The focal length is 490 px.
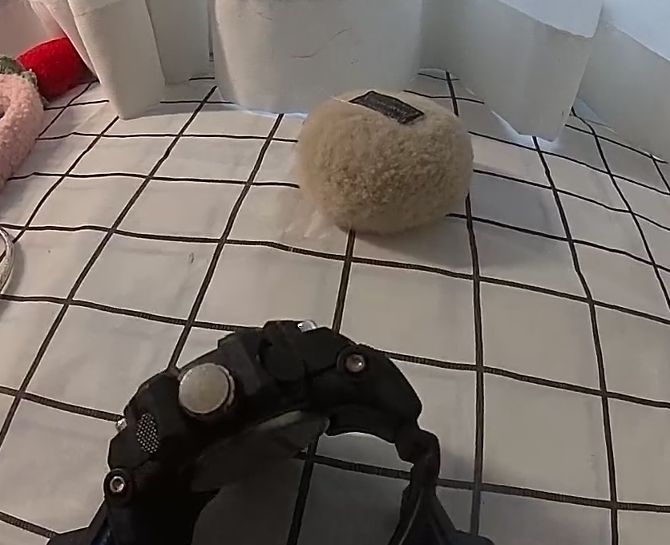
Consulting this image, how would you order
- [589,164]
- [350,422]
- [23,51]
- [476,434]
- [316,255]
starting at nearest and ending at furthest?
1. [350,422]
2. [476,434]
3. [316,255]
4. [589,164]
5. [23,51]

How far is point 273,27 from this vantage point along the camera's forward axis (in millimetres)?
221

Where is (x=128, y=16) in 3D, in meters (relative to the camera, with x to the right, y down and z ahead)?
(-0.104, -0.146, 0.226)

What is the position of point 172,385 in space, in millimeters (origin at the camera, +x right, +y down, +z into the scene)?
(-30, 21, 87)

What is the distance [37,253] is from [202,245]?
0.072 metres

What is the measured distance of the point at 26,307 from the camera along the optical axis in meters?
0.158

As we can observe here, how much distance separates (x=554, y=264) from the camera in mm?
195

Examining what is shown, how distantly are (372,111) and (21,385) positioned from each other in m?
0.159

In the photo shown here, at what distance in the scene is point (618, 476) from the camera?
0.425 feet

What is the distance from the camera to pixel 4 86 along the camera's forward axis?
0.821ft

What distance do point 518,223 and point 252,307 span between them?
0.125 m

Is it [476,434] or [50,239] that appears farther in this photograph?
[50,239]

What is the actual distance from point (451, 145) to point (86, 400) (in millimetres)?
158

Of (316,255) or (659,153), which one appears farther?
(659,153)

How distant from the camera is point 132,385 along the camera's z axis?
139 mm

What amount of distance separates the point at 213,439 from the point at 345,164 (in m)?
0.116

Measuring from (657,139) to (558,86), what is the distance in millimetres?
107

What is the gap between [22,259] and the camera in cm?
17.6

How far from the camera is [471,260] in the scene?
190mm

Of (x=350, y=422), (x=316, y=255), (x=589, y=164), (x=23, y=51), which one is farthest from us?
(x=23, y=51)

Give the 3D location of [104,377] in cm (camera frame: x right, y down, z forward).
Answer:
(-7.2, 3.1, 14.0)

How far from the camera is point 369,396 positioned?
97mm

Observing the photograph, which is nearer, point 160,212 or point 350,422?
point 350,422
